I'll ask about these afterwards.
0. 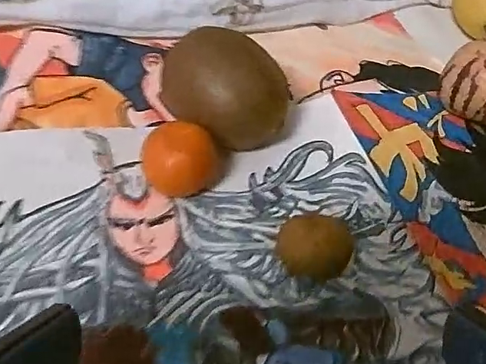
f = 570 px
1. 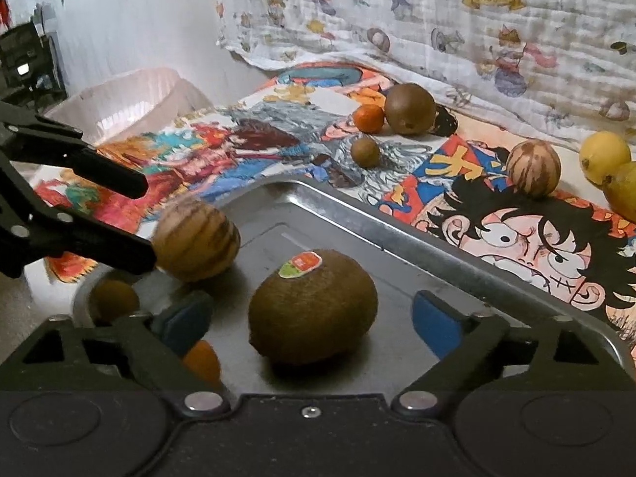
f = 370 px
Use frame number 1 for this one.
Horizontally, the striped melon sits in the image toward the left.
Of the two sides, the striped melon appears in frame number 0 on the right.
